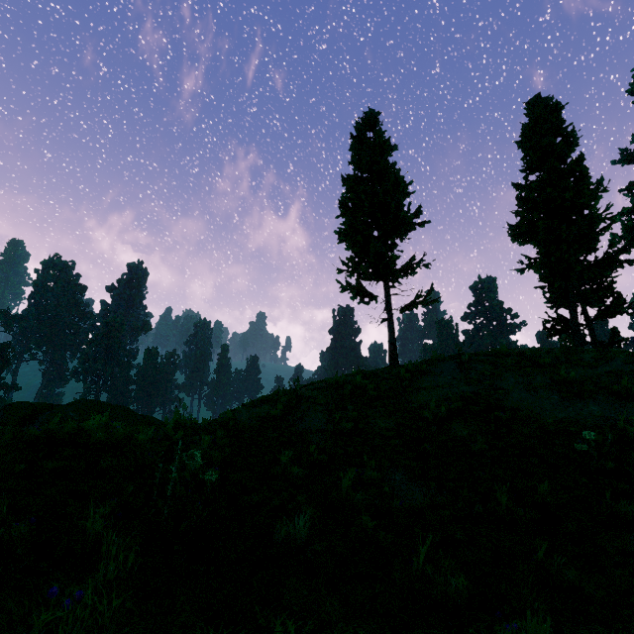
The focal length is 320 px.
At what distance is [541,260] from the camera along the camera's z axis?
1620 cm

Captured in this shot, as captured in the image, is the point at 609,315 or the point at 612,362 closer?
the point at 612,362

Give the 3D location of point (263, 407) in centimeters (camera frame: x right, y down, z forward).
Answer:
(-185, 310, 1085)

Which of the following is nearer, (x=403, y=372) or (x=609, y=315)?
(x=403, y=372)

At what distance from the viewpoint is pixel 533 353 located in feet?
37.2

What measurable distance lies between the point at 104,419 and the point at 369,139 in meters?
20.9

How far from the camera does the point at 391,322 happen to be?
16.1 metres

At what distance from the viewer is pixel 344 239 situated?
17.4m

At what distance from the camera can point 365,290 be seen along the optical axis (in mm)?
16531

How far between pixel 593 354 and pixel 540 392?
4.80 meters

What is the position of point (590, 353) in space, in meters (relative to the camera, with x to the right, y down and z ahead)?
(10.13, 1.34, 11.72)

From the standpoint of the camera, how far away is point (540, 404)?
26.9ft

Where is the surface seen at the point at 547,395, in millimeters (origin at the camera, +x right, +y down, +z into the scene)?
(6204, 2121, 8539)

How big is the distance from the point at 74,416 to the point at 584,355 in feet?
57.0

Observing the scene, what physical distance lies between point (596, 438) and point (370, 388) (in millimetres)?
5616

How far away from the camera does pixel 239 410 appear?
11.2 m

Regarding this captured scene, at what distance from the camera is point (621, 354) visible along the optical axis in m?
11.1

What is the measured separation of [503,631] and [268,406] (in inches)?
371

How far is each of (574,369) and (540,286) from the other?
678 inches

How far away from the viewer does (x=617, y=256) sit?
50.5 feet
